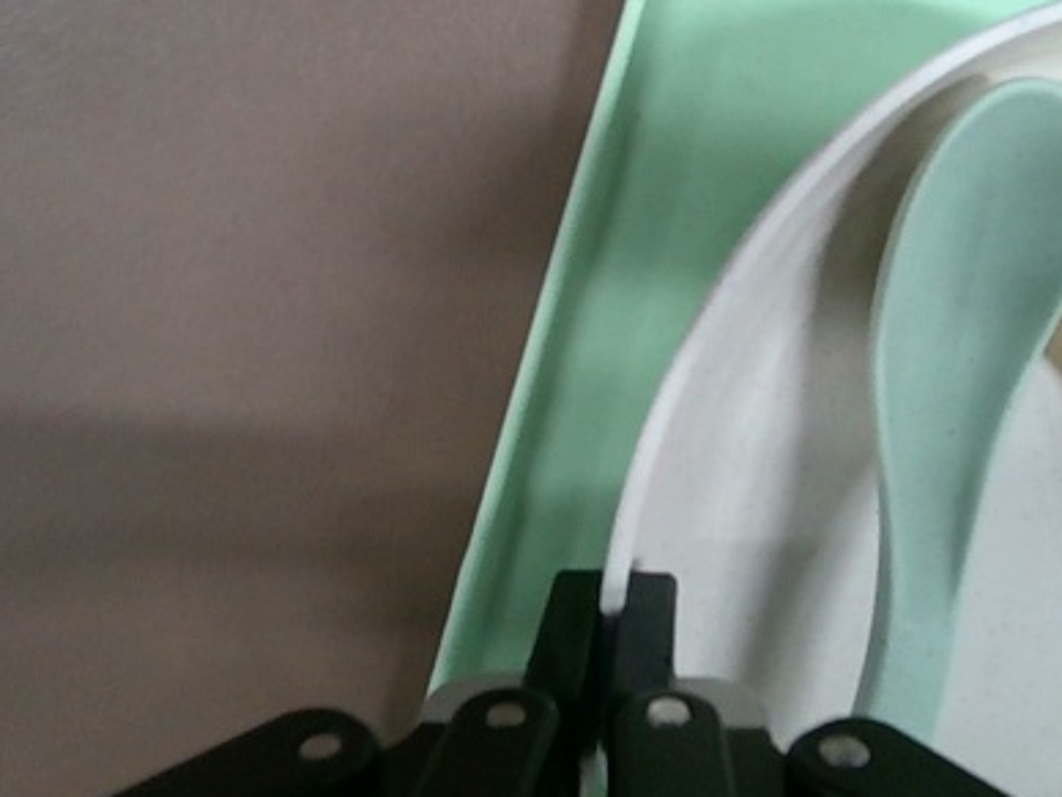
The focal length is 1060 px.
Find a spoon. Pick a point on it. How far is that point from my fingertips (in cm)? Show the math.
Where the fingertips would meet: pixel (612, 676), depth: about 16.4 cm
Spoon: pixel (994, 220), depth: about 17.3 cm
Forward = object depth - fingertip depth = 17.3 - 16.4 = 0.9 cm
Right of the fingertips: about 6.2 cm
Down from the fingertips: about -7.1 cm
Total distance = sqrt(forward^2 + right^2 + down^2) = sqrt(0.9^2 + 6.2^2 + (-7.1)^2) = 9.5 cm
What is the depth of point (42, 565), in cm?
18.6
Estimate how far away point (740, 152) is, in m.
0.212
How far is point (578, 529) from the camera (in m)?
0.214
